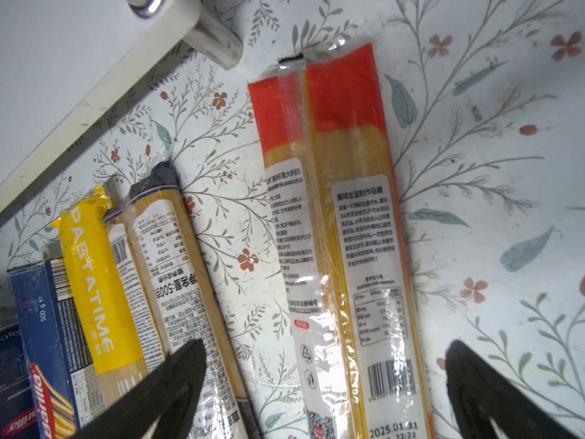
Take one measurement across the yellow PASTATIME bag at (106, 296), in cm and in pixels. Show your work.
Real size ≈ 14.7 cm
Opposite edges: (78, 203), (127, 365)
Apparent size = √((127 - 78)² + (365 - 203)²) = 169 px
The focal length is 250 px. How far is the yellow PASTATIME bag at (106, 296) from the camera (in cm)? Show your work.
Distance = focal length · real size / apparent size = 250 · 14.7 / 169 = 21.7 cm
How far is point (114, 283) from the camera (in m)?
0.22
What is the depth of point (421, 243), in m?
0.16
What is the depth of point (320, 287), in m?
0.15
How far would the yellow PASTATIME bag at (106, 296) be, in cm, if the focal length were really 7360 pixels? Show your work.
Distance = focal length · real size / apparent size = 7360 · 14.7 / 169 = 640.2 cm
